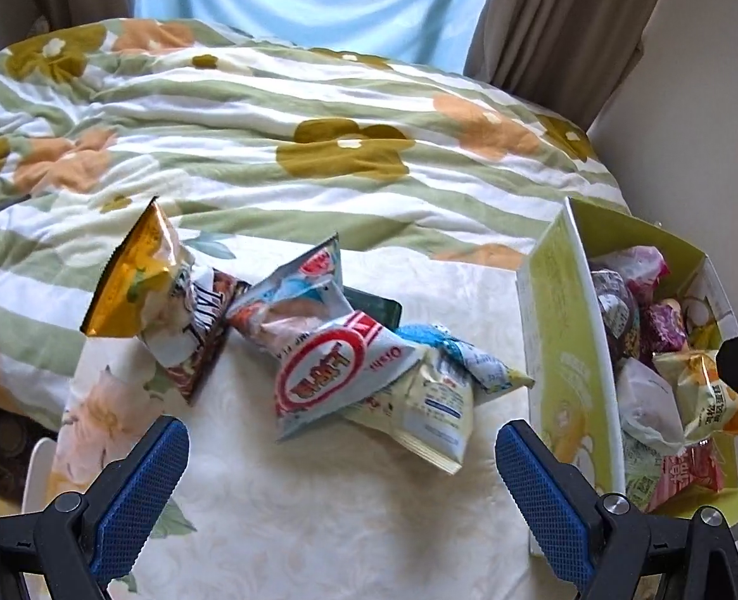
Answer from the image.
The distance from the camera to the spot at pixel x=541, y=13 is 0.912 meters.
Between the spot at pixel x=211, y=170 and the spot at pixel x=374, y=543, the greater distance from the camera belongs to the spot at pixel x=211, y=170.
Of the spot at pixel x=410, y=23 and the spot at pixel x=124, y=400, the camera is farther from the spot at pixel x=410, y=23.
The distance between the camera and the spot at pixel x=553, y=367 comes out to 0.303 meters.
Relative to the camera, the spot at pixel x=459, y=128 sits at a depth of 0.844 meters.
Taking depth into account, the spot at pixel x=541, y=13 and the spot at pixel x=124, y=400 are 1.413 meters apart.
